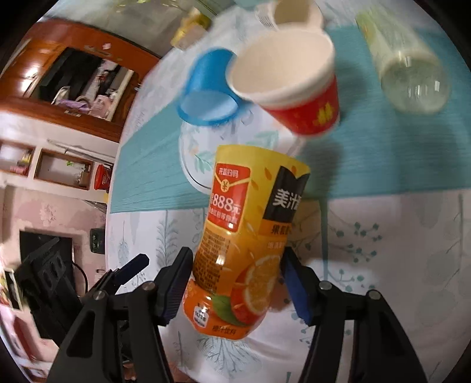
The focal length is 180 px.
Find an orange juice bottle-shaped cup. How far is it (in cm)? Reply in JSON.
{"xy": [259, 185], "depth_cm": 9.0}
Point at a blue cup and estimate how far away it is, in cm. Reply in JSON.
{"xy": [206, 102], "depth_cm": 17.2}
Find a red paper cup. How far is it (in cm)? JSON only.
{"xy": [285, 73], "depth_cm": 8.1}
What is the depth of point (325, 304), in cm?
6.4
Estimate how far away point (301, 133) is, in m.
0.130
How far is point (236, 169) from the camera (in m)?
0.093
